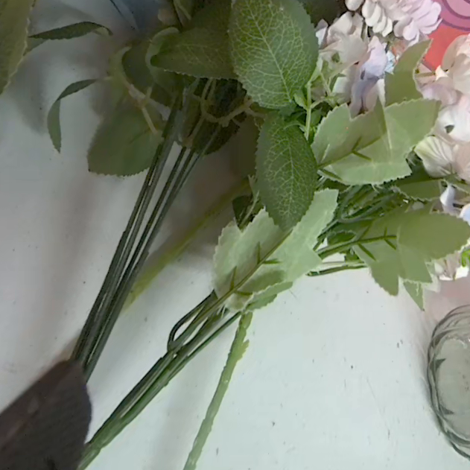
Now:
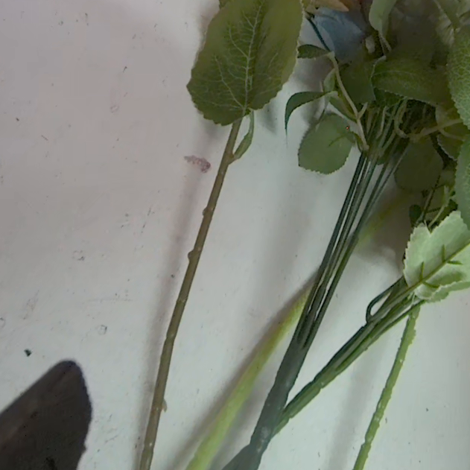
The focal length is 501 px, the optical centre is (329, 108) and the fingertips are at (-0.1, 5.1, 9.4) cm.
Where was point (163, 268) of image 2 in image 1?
out of view
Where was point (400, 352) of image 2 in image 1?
[226, 371]
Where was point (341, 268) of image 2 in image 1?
[123, 293]
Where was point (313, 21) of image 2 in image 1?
out of view
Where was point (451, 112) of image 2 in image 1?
[243, 87]
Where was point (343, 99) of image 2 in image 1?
[125, 84]
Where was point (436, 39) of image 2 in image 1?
[229, 2]
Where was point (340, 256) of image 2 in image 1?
[124, 279]
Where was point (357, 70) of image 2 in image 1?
[139, 47]
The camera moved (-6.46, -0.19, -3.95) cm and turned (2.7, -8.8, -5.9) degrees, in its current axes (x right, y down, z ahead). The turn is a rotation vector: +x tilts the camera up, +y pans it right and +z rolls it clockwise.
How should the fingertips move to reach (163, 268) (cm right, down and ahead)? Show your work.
Match in image 1: out of view, so can't triangulate
Depth ≈ 22.7 cm
Right of the camera ≈ -7.5 cm
Down from the camera ≈ 6.8 cm
From the fingertips = (right, down, depth) − fingertips = (-7.5, 6.8, 22.7) − (-0.1, 5.1, 9.4) = (-7.4, 1.7, 13.3) cm
Is that point where the fingertips would close? no
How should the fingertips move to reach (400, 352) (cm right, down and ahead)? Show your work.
Match in image 1: (226, 371)
Lens distortion: small
Corrected for the turn = (226, 371) rotated by (-2.7, 8.8, 5.9) degrees = (275, 387)
Disparity in x = 275 − 400 = -125 px
Pixels from centre = 275 − 329 = -54 px
Depth = (focal length × move right − pixels from centre × move ahead) / disparity = (501 × (-6.46) − (-54) × (-3.95)) / (-125) = (-3236.46 − 213.3) / (-125) = -3449.76 / (-125) = 27.6 cm
Right of the camera ≈ 3.9 cm
Down from the camera ≈ 12.6 cm
From the fingertips = (right, down, depth) − fingertips = (3.9, 12.6, 27.6) − (-0.1, 5.1, 9.4) = (4.0, 7.5, 18.2) cm
Is that point where the fingertips would close? no
